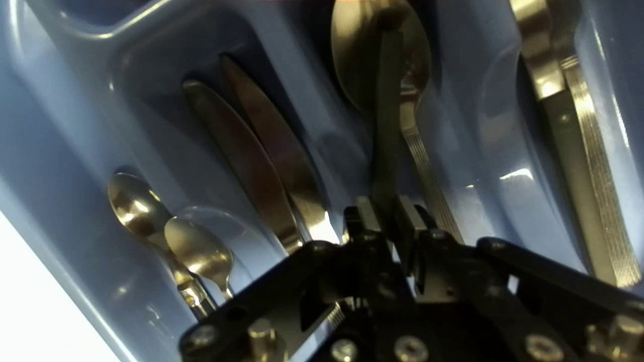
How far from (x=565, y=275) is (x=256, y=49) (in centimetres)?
14.2

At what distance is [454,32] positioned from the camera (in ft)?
0.468

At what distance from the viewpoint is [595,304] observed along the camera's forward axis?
0.090 metres

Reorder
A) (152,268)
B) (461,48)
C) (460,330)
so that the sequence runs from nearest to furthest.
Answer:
(460,330) < (461,48) < (152,268)

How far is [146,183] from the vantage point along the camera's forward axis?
0.180 meters

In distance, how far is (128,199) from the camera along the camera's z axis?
0.183 metres

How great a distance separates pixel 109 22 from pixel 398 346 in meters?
0.150

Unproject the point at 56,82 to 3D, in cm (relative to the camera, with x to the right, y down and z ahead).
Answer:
(-13.0, -4.9, 17.2)

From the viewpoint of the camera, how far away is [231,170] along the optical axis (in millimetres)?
177

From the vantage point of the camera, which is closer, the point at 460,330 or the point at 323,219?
the point at 460,330

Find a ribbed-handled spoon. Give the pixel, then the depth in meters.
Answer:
[417,75], 0.149 meters

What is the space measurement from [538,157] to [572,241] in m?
0.049

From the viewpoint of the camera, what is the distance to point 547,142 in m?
0.158

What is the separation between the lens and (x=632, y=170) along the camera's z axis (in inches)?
6.31

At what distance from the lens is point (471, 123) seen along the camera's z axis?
0.516 ft

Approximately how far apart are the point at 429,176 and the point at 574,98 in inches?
2.70

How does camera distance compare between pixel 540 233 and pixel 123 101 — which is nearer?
pixel 123 101

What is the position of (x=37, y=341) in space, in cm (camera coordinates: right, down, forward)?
(-17.8, 10.3, 22.0)

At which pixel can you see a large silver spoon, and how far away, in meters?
(349, 55), 0.144 meters
